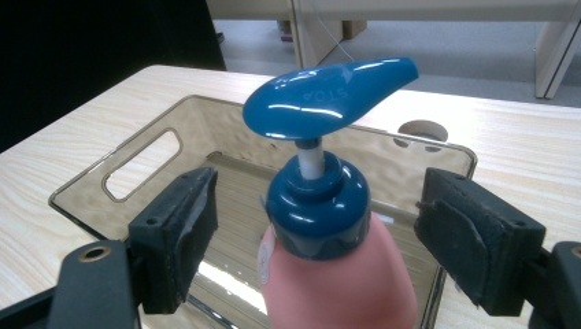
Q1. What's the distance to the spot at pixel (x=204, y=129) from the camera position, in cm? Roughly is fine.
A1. The camera is 33 cm from the spot at pixel (x=204, y=129).

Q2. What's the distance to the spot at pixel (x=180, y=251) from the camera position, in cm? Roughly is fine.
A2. The camera is 7 cm from the spot at pixel (x=180, y=251).

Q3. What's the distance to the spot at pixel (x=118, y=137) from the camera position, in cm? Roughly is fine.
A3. The camera is 42 cm from the spot at pixel (x=118, y=137).

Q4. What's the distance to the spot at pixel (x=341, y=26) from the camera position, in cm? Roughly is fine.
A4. The camera is 200 cm from the spot at pixel (x=341, y=26).

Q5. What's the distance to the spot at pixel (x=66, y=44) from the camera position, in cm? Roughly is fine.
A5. The camera is 96 cm from the spot at pixel (x=66, y=44).

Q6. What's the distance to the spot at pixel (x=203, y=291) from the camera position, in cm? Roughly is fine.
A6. The camera is 23 cm from the spot at pixel (x=203, y=291).

